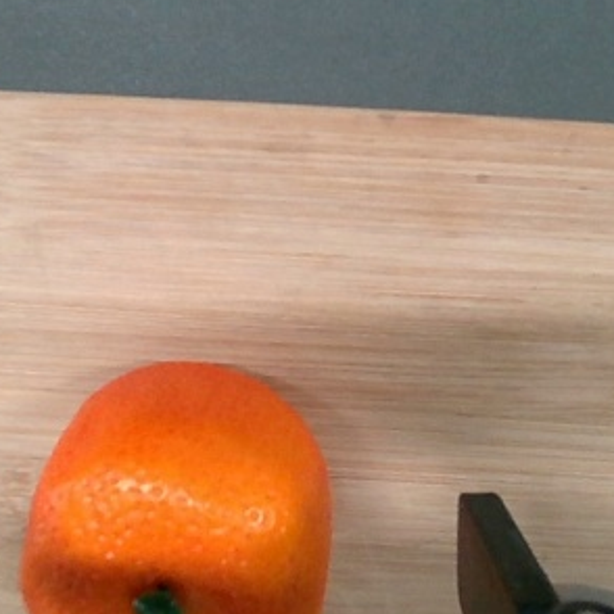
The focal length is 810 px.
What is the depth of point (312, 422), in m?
0.201
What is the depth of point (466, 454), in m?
0.201
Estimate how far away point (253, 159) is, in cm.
19.3
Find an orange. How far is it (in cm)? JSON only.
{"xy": [178, 521], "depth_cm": 14.5}
